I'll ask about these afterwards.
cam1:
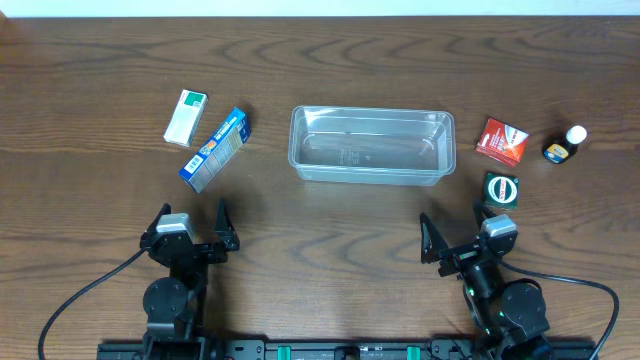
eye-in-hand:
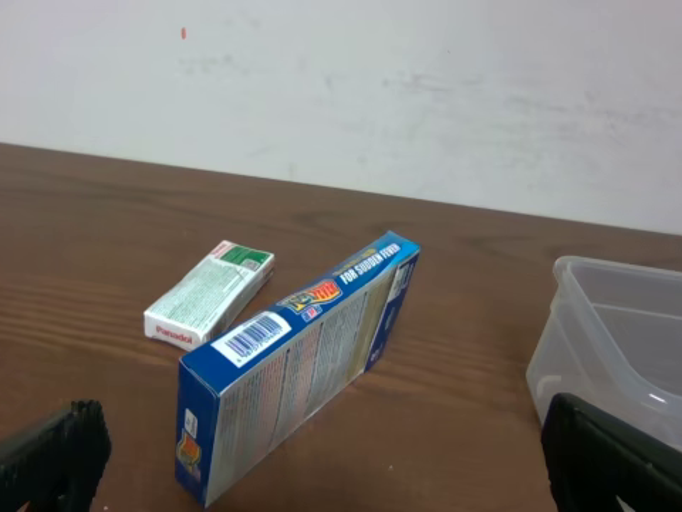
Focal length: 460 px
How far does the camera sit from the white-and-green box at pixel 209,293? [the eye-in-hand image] roughly 34.6 cm
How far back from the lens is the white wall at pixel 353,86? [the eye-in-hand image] roughly 55.6 cm
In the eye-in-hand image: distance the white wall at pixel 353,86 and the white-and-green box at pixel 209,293 roughly 33.4 cm
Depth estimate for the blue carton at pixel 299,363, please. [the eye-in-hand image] roughly 23.5 cm
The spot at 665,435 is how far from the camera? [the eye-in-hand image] roughly 21.7 cm
